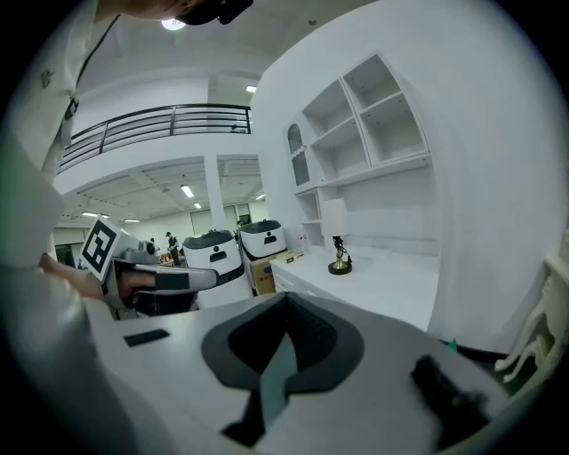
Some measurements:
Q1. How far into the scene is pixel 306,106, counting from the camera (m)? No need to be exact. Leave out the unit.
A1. 0.82

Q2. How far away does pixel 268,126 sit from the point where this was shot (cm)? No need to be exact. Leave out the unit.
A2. 184

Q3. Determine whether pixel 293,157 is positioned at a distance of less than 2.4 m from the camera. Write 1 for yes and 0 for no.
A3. 1

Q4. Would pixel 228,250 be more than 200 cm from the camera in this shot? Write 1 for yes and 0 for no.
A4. 0

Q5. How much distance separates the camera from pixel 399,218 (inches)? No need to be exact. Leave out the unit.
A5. 28

